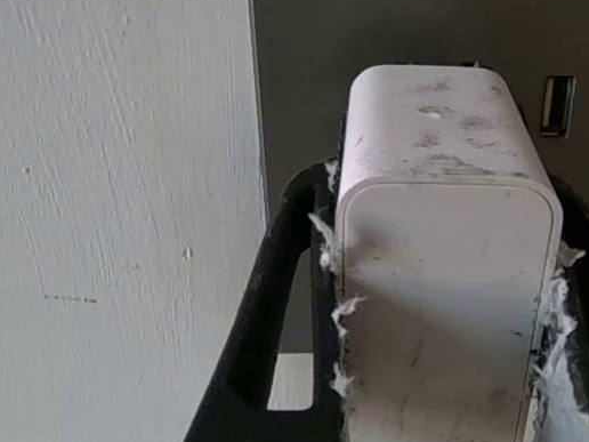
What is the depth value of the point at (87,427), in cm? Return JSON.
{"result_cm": 20.1}

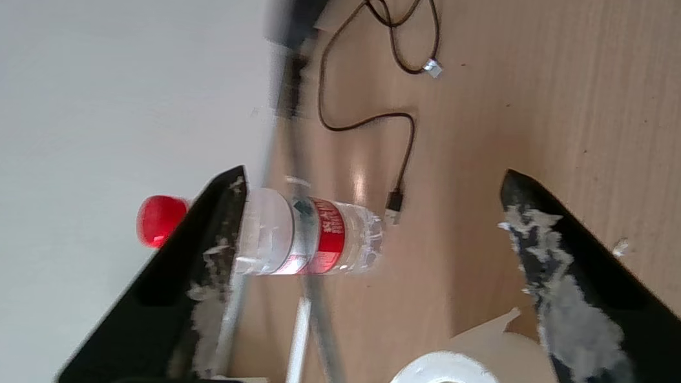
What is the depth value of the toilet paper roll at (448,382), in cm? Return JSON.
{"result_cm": 25.2}

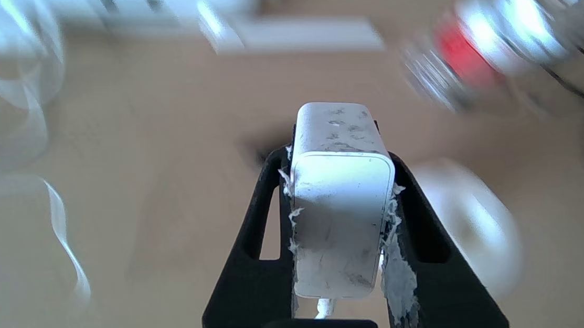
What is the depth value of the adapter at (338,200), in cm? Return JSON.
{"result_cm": 10.1}

